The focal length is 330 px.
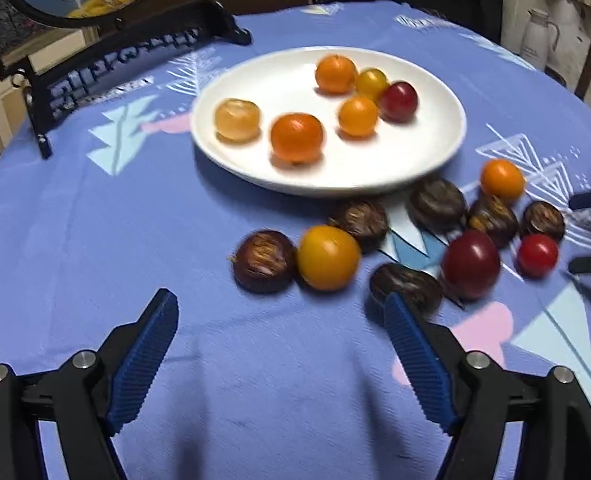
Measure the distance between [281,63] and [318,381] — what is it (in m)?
0.345

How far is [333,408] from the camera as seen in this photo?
0.154 metres

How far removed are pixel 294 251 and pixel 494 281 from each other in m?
0.124

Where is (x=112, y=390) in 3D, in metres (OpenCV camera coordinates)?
(-0.044, 0.038, 0.065)

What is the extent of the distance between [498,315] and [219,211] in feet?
0.695

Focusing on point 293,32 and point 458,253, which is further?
point 293,32

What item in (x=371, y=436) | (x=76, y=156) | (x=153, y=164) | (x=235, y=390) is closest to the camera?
(x=371, y=436)

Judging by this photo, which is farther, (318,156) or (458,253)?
(318,156)

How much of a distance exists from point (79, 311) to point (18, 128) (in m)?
0.477

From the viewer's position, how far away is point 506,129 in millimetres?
292

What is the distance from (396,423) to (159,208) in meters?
0.231

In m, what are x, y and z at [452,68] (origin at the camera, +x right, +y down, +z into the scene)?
(0.226, -0.235, 0.378)

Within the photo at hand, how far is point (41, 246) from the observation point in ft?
0.765

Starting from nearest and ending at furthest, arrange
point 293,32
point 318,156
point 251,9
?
point 318,156
point 293,32
point 251,9

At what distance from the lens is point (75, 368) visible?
6.6cm

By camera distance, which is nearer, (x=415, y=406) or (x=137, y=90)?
(x=415, y=406)

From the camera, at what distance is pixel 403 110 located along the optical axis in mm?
275

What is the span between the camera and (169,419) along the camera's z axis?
0.498ft

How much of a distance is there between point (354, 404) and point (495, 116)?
1.101 ft

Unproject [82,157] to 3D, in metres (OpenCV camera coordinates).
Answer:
(-0.249, -0.092, 0.316)

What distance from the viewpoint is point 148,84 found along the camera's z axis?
420 millimetres

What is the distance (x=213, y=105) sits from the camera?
0.998 feet

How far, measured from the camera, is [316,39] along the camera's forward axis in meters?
0.470
